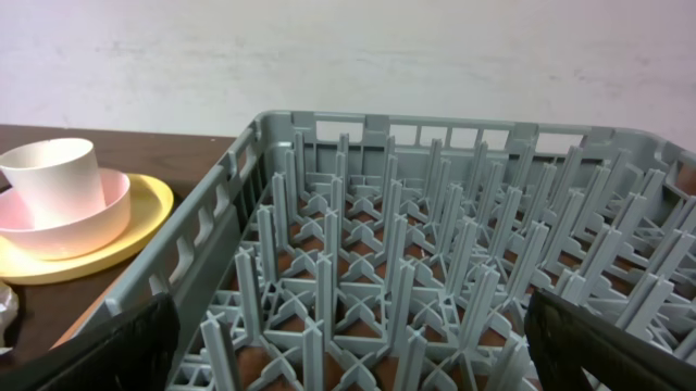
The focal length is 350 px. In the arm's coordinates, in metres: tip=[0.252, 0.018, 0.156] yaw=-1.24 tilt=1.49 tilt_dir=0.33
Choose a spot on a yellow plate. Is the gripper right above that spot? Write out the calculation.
Yellow plate: at (25, 270)
Going straight down, the gripper lands: below the picture
Gap right in the picture ≈ -0.288 m
Gap up in the picture ≈ 0.172 m
Picture right, in the arm's axes = (cos(yaw), sin(yaw)) = (cos(-1.24), sin(-1.24)) = (0.325, -0.946)
Picture up, in the arm's axes = (-sin(yaw), cos(yaw)) = (0.946, 0.325)
Move = gap right × picture right + gap up × picture up = -0.288 × (0.325, -0.946) + 0.172 × (0.946, 0.325) = (0.069, 0.328) m
Goal = tip + move = (0.252, 0.018) + (0.069, 0.328) = (0.321, 0.346) m
Length of the move = √(0.069² + 0.328²) = 0.335 m
Lined up (within 0.02 m)? 0.335 ≥ 0.02, so no
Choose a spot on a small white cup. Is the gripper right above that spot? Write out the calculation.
Small white cup: at (49, 167)
Going straight down, the gripper lands: below the picture
Gap right in the picture ≈ -0.268 m
Gap up in the picture ≈ 0.219 m
Picture right, in the arm's axes = (cos(yaw), sin(yaw)) = (cos(-1.24), sin(-1.24)) = (0.325, -0.946)
Picture up, in the arm's axes = (-sin(yaw), cos(yaw)) = (0.946, 0.325)
Move = gap right × picture right + gap up × picture up = -0.268 × (0.325, -0.946) + 0.219 × (0.946, 0.325) = (0.120, 0.325) m
Goal = tip + move = (0.252, 0.018) + (0.120, 0.325) = (0.372, 0.343) m
Length of the move = √(0.120² + 0.325²) = 0.346 m
Lined up (within 0.02 m)? 0.346 ≥ 0.02, so no
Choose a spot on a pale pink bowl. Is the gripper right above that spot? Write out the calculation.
Pale pink bowl: at (73, 239)
Going straight down, the gripper lands: below the picture
Gap right in the picture ≈ -0.251 m
Gap up in the picture ≈ 0.192 m
Picture right, in the arm's axes = (cos(yaw), sin(yaw)) = (cos(-1.24), sin(-1.24)) = (0.325, -0.946)
Picture up, in the arm's axes = (-sin(yaw), cos(yaw)) = (0.946, 0.325)
Move = gap right × picture right + gap up × picture up = -0.251 × (0.325, -0.946) + 0.192 × (0.946, 0.325) = (0.100, 0.300) m
Goal = tip + move = (0.252, 0.018) + (0.100, 0.300) = (0.352, 0.318) m
Length of the move = √(0.100² + 0.300²) = 0.316 m
Lined up (within 0.02 m)? 0.316 ≥ 0.02, so no
